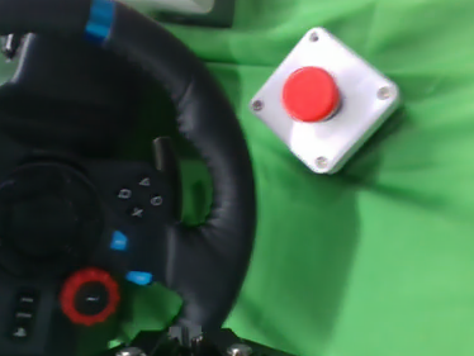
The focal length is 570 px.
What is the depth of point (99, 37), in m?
0.317
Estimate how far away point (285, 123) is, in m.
0.376
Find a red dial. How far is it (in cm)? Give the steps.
Pixel: (91, 292)
Endpoints: (68, 318), (110, 276)
Span in the image = √((110 − 68)² + (318 − 276)²) = 59 px
Actual span ≈ 3.5 cm
Depth = focal length × actual span / span in the image = 570 × 3.5 / 59 = 33.8 cm
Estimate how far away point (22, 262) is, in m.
0.338
